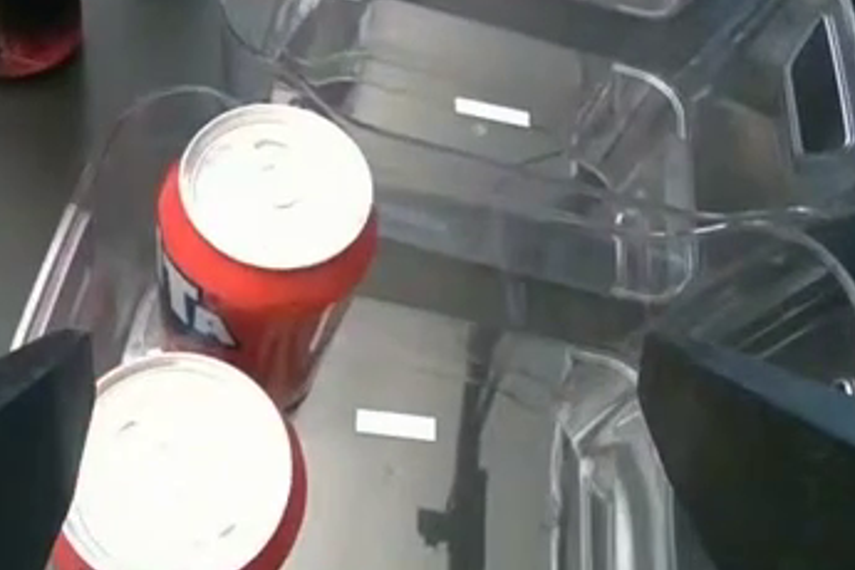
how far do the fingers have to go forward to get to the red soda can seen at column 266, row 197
11.9 centimetres ahead.

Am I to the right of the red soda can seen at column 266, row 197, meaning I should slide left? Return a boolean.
True

